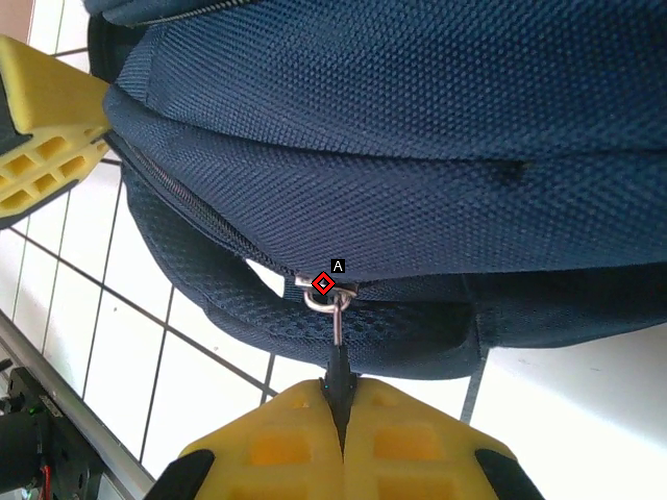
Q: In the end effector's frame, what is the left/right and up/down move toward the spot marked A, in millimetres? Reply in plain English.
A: The lateral and vertical move bringing the gripper in line with the spot marked A is 4 mm to the left and 23 mm up.
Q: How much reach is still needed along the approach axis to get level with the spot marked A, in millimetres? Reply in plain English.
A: Only counting the approach direction, the spot marked A is forward of the fingertip plane by 15 mm.
